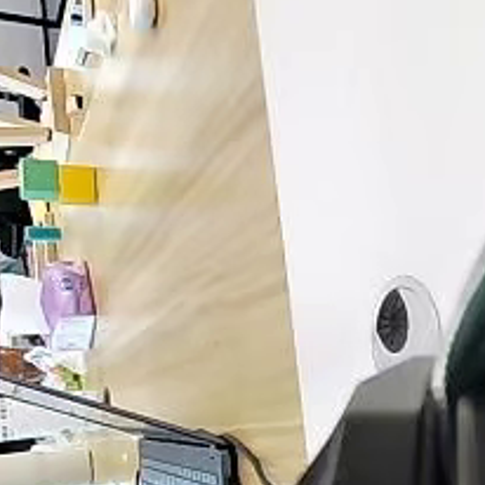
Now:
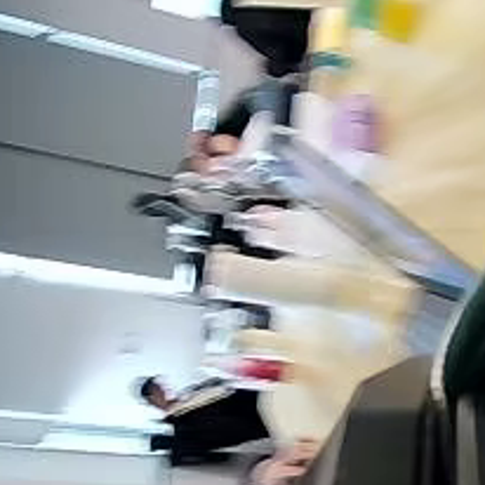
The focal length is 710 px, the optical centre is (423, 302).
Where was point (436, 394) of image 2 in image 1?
on the gripper
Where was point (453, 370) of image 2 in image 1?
on the gripper
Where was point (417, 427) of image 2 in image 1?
on the gripper
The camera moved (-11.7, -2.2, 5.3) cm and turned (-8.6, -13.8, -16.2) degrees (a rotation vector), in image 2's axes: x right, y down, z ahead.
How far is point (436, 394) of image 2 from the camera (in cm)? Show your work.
Match in image 1: it moves with the camera, so can't triangulate
Depth ≈ 8.2 cm
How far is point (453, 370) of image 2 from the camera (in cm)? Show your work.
Match in image 1: it moves with the camera, so can't triangulate
Depth ≈ 8.4 cm
